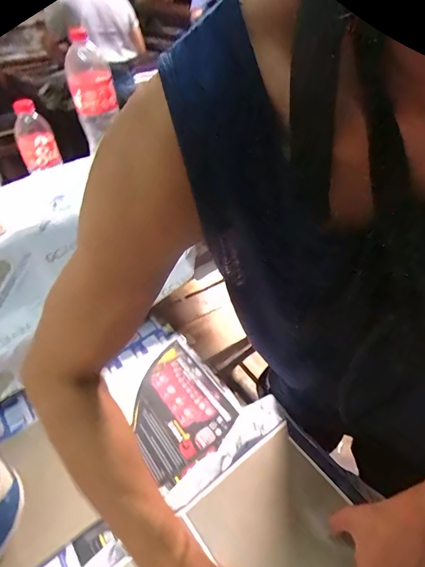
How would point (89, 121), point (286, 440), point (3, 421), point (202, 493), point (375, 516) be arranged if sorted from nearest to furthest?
point (375, 516) < point (202, 493) < point (286, 440) < point (3, 421) < point (89, 121)

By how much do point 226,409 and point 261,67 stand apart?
1.826ft

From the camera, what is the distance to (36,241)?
0.644 metres

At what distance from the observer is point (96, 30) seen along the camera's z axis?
1.596 m

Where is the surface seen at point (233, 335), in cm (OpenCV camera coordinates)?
(5.7, 13.9, 91.9)

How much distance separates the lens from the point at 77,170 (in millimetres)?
988

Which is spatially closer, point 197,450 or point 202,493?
point 202,493

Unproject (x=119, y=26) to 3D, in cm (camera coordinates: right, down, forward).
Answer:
(-47.9, -132.1, 178.0)

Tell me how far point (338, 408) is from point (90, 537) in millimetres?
511

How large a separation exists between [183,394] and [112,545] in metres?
0.245

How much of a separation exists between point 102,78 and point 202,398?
644 mm

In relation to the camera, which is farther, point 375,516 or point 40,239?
point 40,239

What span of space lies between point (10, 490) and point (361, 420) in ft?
2.121

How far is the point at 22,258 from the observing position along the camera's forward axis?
636 mm

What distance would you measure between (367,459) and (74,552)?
1.861 feet

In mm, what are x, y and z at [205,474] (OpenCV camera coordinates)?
(-12, 296, 536)

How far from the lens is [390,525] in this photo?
0.368m

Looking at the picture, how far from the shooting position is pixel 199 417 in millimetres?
615

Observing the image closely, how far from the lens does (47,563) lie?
1.549 ft

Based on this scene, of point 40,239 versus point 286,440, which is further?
point 40,239

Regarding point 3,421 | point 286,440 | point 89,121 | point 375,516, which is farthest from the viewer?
point 89,121

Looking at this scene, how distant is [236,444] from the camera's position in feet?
1.825

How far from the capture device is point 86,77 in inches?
25.45
